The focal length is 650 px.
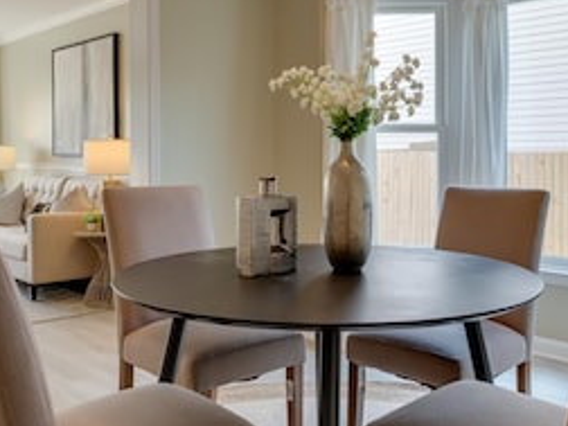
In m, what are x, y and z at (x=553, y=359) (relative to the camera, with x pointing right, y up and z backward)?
(1.42, -0.76, -3.40)

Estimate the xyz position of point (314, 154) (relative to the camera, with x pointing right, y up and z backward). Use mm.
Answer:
(190, 357, -3849)

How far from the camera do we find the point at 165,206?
2.47m

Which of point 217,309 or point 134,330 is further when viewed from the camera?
point 134,330

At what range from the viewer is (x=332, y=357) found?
1.45m

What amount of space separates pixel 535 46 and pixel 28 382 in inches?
124

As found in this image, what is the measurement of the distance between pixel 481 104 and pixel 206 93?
159cm

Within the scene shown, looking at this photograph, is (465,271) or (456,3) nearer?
(465,271)

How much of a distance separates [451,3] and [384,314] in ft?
9.45

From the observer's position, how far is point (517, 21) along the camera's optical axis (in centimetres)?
349

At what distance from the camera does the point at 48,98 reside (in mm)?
6929

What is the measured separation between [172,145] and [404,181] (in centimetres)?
138

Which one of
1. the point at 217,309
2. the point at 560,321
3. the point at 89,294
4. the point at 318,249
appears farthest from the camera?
the point at 89,294

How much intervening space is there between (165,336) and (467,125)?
2.21 m

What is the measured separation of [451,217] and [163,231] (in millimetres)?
1099

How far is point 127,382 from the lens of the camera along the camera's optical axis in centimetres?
227

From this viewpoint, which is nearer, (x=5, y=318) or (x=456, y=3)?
(x=5, y=318)

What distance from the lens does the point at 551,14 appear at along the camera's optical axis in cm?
335

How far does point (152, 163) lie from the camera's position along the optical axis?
3651mm

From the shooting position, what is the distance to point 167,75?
3.67 m

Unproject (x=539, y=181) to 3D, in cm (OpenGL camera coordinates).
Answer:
(141, 18, -348)

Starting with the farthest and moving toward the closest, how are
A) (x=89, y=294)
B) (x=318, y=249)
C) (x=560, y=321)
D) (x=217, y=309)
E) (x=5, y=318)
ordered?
1. (x=89, y=294)
2. (x=560, y=321)
3. (x=318, y=249)
4. (x=217, y=309)
5. (x=5, y=318)

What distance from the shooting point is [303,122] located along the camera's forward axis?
154 inches
